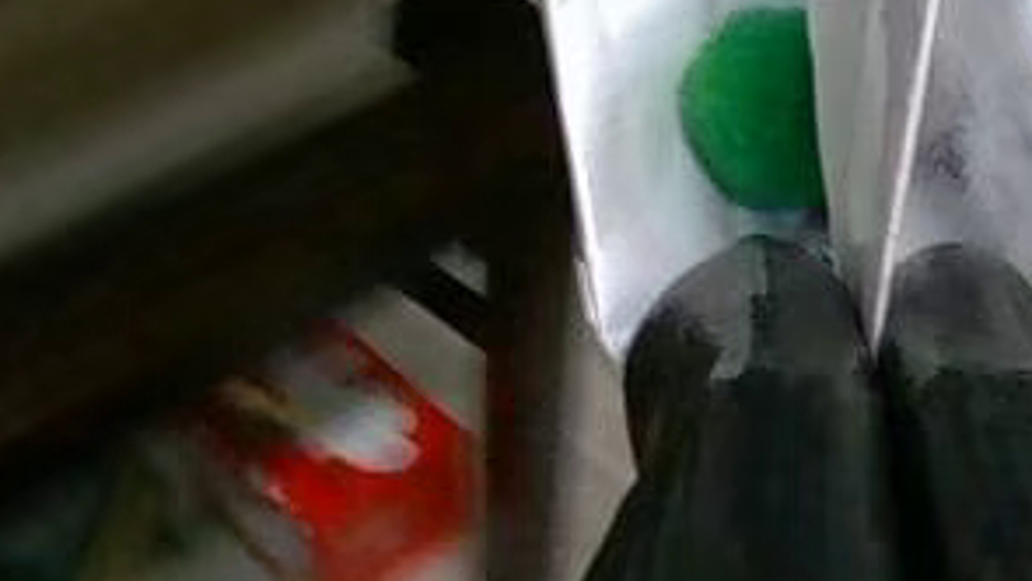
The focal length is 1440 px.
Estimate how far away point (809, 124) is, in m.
0.115
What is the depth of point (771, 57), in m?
0.116
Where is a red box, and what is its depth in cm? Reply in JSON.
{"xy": [344, 474], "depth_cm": 86.1}
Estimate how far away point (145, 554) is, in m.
0.911
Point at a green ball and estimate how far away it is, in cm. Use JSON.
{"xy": [750, 85], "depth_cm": 11.5}
